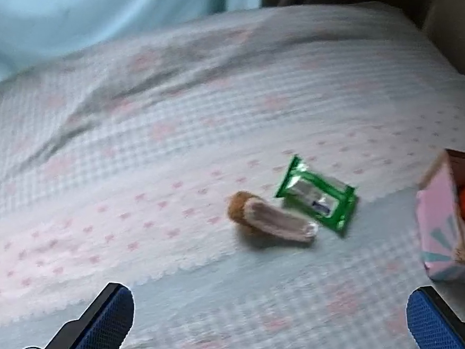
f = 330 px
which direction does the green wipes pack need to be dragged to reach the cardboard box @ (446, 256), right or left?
right
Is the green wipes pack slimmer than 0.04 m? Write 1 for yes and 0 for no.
0
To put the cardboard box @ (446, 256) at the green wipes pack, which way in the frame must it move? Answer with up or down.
up
